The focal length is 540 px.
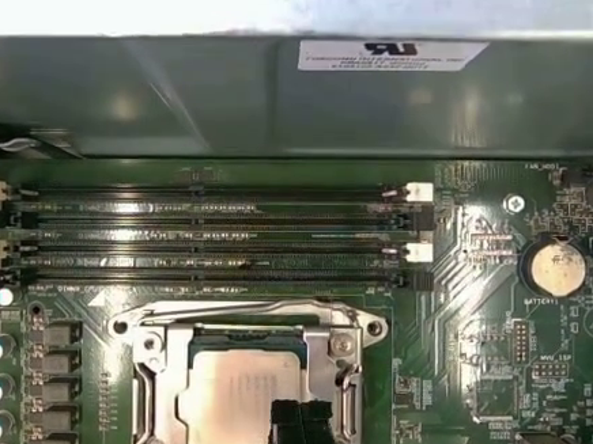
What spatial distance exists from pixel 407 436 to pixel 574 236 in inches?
3.83

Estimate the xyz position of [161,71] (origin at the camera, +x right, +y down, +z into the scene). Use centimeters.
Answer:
(-2.7, -3.0, 10.5)

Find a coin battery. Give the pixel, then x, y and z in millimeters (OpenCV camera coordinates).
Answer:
(554, 270), at (93, 18, 200)

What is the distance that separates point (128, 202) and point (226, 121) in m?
0.070

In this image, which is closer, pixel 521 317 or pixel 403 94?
pixel 403 94

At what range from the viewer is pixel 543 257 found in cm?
20.0

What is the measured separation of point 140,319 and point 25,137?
0.245 feet

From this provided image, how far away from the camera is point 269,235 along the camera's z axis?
0.199 metres

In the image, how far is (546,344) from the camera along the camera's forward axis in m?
0.206

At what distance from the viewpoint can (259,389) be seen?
0.192 meters

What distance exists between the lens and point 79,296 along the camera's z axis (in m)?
0.196

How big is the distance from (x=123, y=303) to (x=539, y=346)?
156mm

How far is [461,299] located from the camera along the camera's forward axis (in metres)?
0.204

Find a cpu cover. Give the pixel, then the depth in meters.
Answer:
[154, 364], 0.196 meters

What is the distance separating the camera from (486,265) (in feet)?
0.672

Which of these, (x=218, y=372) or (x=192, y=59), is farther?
(x=218, y=372)

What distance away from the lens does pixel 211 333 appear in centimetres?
19.5

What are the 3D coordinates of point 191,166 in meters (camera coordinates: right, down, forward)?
(-0.039, -0.021, 0.199)

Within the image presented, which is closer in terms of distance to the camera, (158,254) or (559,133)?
(559,133)
